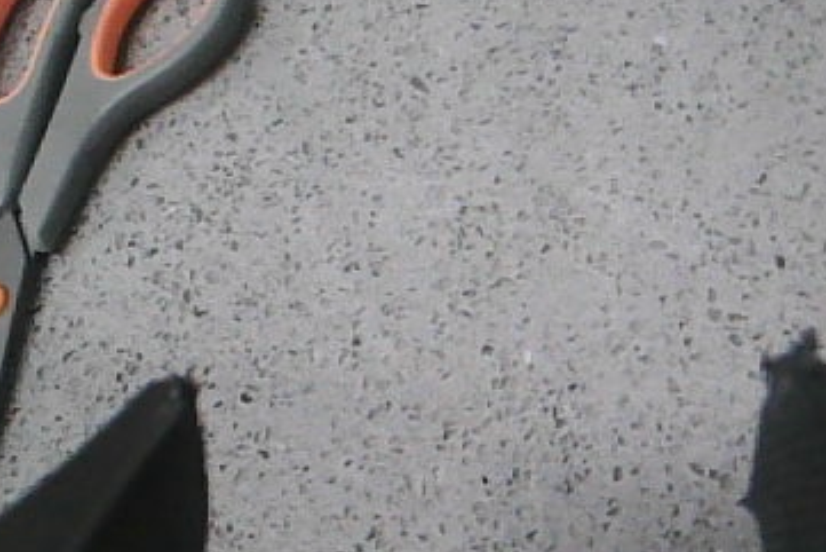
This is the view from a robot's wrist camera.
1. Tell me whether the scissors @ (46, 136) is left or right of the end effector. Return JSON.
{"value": "left"}
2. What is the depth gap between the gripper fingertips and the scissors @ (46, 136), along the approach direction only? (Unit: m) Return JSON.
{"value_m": 0.175}
